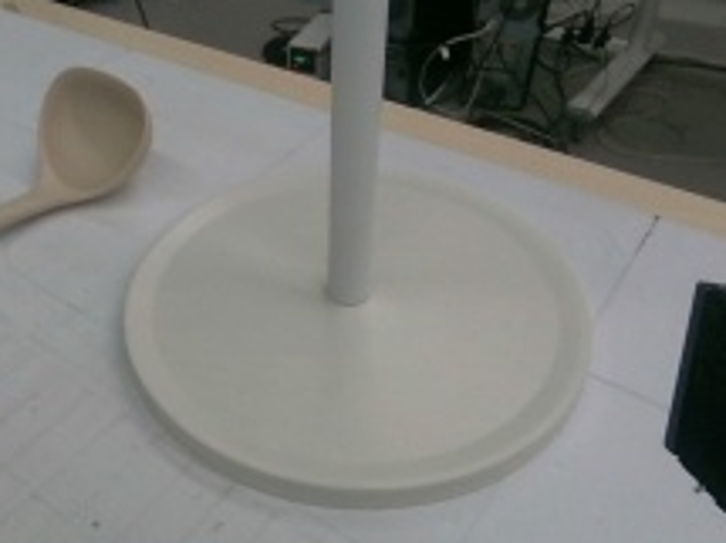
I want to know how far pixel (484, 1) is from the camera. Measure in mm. ~1707 mm
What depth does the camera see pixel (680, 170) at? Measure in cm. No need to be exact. ~170 cm
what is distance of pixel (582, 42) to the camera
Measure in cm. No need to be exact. ~215 cm
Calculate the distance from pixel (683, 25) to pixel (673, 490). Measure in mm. ~2321 mm
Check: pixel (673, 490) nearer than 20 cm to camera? No
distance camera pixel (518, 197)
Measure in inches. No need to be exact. ~17 in
